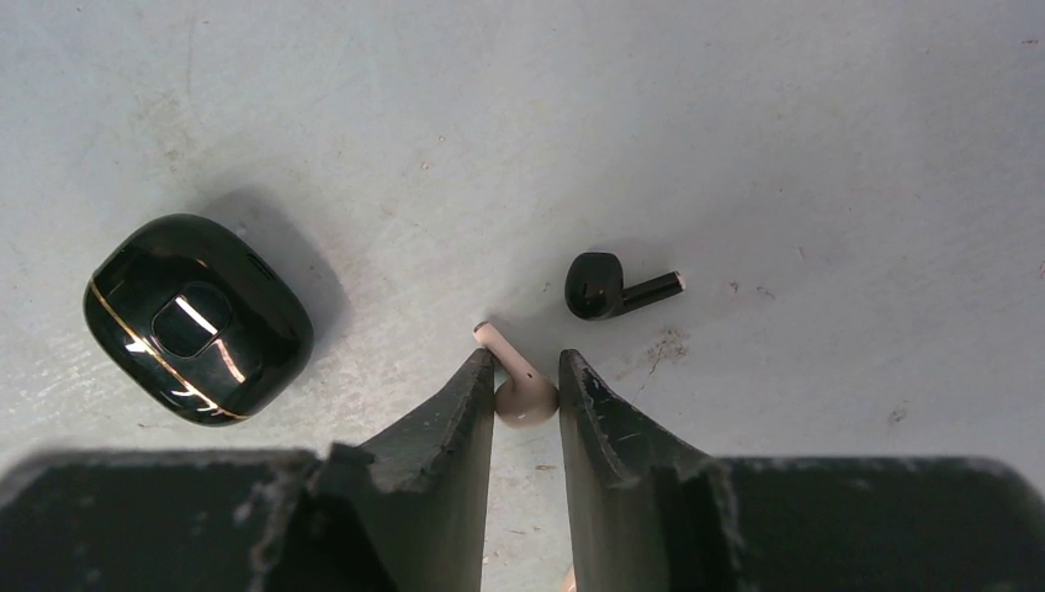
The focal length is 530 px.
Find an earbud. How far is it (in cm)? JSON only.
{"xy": [600, 301], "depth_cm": 13.5}
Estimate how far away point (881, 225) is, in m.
0.140
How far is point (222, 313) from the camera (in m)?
0.128
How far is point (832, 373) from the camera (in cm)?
15.0
